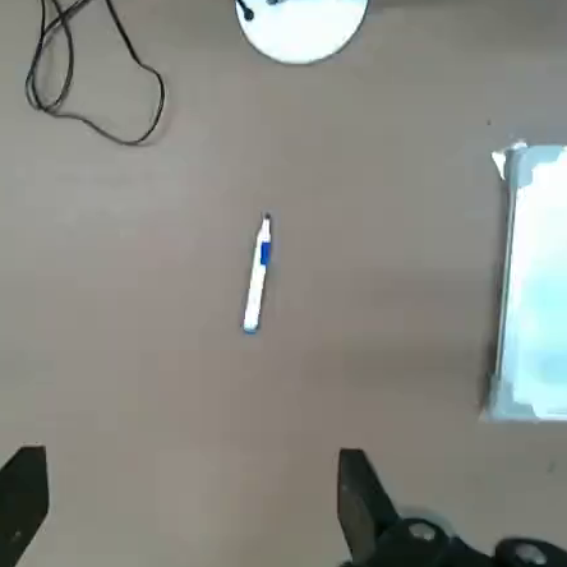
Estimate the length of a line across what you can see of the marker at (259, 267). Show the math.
Real size ≈ 13.6 cm
Edges: (249, 333), (268, 214)
Size in the image = √((268 - 249)² + (333 - 214)²) = 121 px
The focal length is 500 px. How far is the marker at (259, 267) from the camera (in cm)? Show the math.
Distance = focal length · real size / size in the image = 500 · 13.6 / 121 = 56.2 cm
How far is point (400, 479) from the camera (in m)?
0.58
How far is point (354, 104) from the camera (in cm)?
53.7
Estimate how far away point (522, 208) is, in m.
0.52
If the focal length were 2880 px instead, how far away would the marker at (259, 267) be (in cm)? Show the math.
Distance = focal length · real size / size in the image = 2880 · 13.6 / 121 = 323.7 cm
